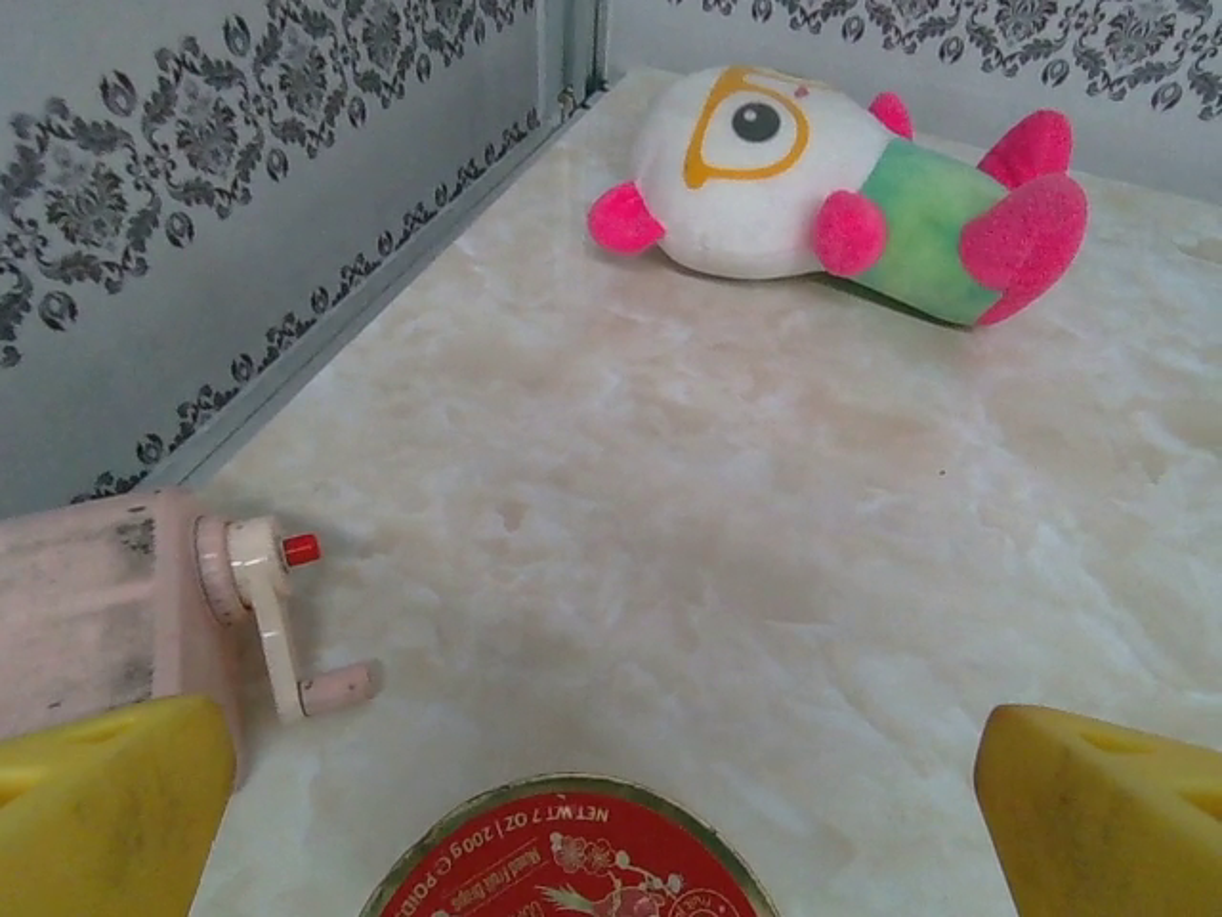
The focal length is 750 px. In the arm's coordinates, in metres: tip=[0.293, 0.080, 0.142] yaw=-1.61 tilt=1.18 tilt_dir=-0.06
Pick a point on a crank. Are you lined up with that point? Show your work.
Crank: at (115, 612)
Going straight down, the gripper lands at: (574, 898)
Gap right in the image ≈ -0.115 m
Gap up in the image ≈ 0.057 m
Image right, in the arm's axes = (cos(yaw), sin(yaw)) = (cos(-1.61), sin(-1.61)) = (-0.039, -0.999)
Image up, in the arm's axes = (-sin(yaw), cos(yaw)) = (0.999, -0.039)
Move = gap right · image right + gap up · image up = -0.115 · (-0.039, -0.999) + 0.057 · (0.999, -0.039) = (0.061, 0.113) m
Goal = tip + move = (0.293, 0.080) + (0.061, 0.113) = (0.354, 0.193) m
Distance to move = √(0.061² + 0.113²) = 0.128 m
Lined up (within 0.02 m)? 0.128 ≥ 0.02, so no
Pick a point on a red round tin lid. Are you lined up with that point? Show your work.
Red round tin lid: at (568, 860)
Going straight down, the gripper lands at: (574, 898)
Gap right in the image ≈ -0.001 m
Gap up in the image ≈ 0.008 m
Image right, in the arm's axes = (cos(yaw), sin(yaw)) = (cos(-1.61), sin(-1.61)) = (-0.039, -0.999)
Image up, in the arm's axes = (-sin(yaw), cos(yaw)) = (0.999, -0.039)
Move = gap right · image right + gap up · image up = -0.001 · (-0.039, -0.999) + 0.008 · (0.999, -0.039) = (0.008, 0.001) m
Goal = tip + move = (0.293, 0.080) + (0.008, 0.001) = (0.301, 0.081) m
Distance to move = √(0.008² + 0.001²) = 0.008 m
Lined up (within 0.02 m)? 0.008 < 0.02, so yes
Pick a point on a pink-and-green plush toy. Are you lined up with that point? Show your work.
Pink-and-green plush toy: at (841, 182)
Going straight down, the gripper lands at: (574, 898)
Gap right in the image ≈ 0.101 m
Gap up in the image ≈ 0.257 m
Image right, in the arm's axes = (cos(yaw), sin(yaw)) = (cos(-1.61), sin(-1.61)) = (-0.039, -0.999)
Image up, in the arm's axes = (-sin(yaw), cos(yaw)) = (0.999, -0.039)
Move = gap right · image right + gap up · image up = 0.101 · (-0.039, -0.999) + 0.257 · (0.999, -0.039) = (0.253, -0.111) m
Goal = tip + move = (0.293, 0.080) + (0.253, -0.111) = (0.546, -0.031) m
Distance to move = √(0.253² + (-0.111)²) = 0.276 m
Lined up (within 0.02 m)? 0.276 ≥ 0.02, so no
